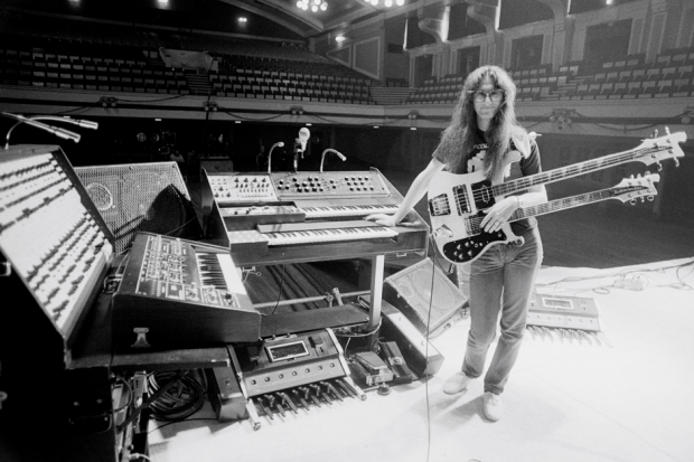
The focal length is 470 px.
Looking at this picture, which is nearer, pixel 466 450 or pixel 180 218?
pixel 466 450

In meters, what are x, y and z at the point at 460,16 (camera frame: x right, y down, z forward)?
(3.35, -6.34, 13.71)

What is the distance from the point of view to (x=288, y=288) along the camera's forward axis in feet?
13.5

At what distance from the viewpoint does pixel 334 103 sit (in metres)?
12.6

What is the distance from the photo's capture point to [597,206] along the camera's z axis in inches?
328

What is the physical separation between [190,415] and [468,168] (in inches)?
70.1

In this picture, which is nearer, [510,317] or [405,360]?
[510,317]

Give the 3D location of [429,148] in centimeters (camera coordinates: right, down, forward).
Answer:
(219, -220, 1235)

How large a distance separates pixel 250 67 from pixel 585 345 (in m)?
13.0

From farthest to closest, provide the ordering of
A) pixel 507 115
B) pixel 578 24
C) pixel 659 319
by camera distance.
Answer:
pixel 578 24
pixel 659 319
pixel 507 115

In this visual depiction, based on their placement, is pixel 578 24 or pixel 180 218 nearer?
pixel 180 218

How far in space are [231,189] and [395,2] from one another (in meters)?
9.50

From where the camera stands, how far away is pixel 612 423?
2.30 meters

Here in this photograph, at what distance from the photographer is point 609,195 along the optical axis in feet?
7.66

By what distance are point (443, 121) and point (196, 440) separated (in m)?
10.4

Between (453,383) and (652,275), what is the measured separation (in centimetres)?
342

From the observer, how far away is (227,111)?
1150cm

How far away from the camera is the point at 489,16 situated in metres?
12.6

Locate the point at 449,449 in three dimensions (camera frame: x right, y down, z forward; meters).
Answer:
(0.45, 0.96, 2.05)

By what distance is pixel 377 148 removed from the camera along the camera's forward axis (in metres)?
14.2

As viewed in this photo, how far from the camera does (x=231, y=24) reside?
17.5m

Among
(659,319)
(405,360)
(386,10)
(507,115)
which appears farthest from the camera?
(386,10)

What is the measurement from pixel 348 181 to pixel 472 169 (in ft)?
3.61
